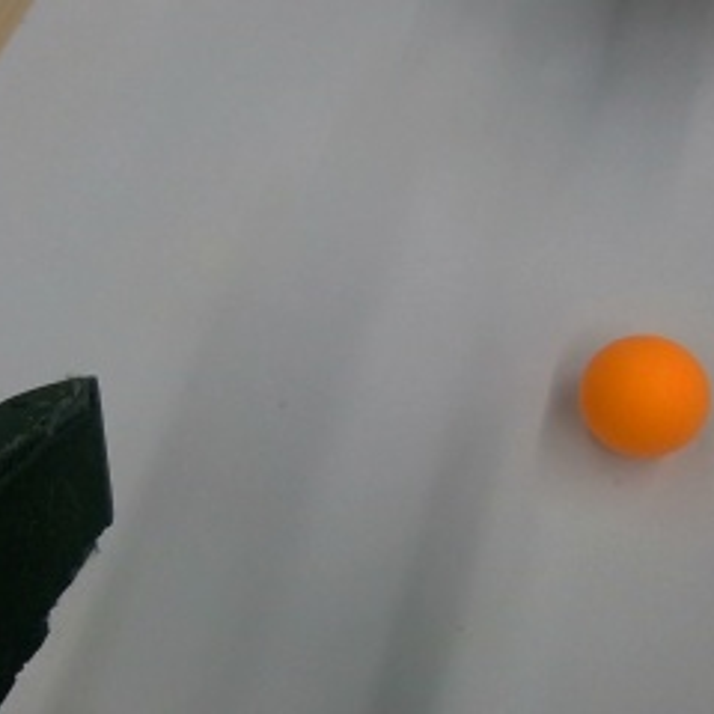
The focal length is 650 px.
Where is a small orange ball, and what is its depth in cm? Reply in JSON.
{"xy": [644, 394], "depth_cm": 20.0}
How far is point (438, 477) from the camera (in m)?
0.239
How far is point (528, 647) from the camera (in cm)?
21.1
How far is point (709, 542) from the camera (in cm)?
21.4
